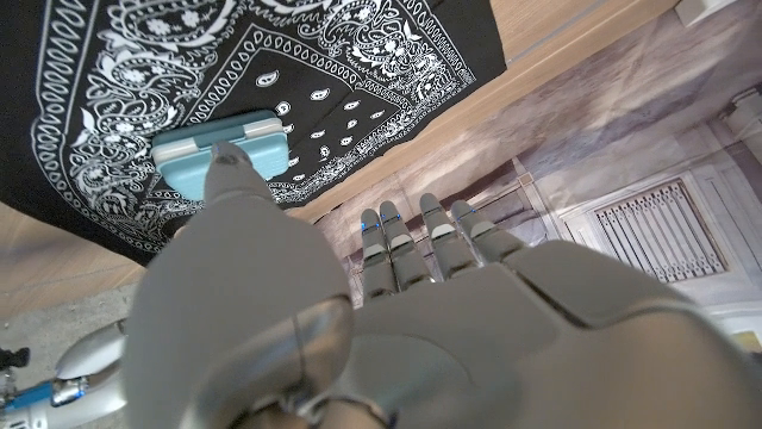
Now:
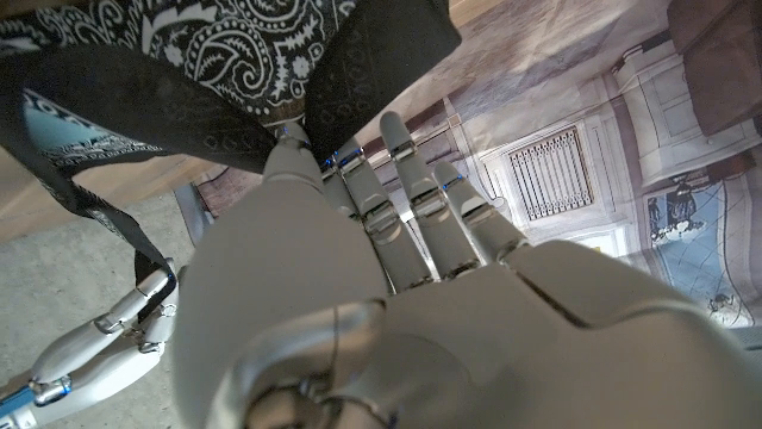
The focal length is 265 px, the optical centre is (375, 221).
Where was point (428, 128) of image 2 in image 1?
[496, 187]
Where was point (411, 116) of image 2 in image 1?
[479, 177]
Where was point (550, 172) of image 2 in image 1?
[654, 231]
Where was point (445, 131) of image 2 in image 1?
[517, 190]
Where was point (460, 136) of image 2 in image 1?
[533, 194]
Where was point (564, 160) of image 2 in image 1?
[672, 217]
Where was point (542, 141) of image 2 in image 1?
[637, 196]
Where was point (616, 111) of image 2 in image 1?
[736, 159]
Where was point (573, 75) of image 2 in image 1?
[666, 126]
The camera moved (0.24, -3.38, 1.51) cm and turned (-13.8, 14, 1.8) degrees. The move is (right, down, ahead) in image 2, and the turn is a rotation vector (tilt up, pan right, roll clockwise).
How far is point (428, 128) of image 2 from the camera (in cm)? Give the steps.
Match in image 1: (496, 187)
Lens distortion: small
Corrected for the turn = (496, 187) rotated by (13.8, -14, -1.8) degrees = (427, 121)
Shift in y = 121 − 128 = -7 px, too small to triangulate
Depth by eye ≈ 68.6 cm
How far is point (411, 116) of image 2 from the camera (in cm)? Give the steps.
Match in image 1: (479, 177)
Lens distortion: small, but non-square pixels can throw off triangulation
Depth by eye ≈ 69.7 cm
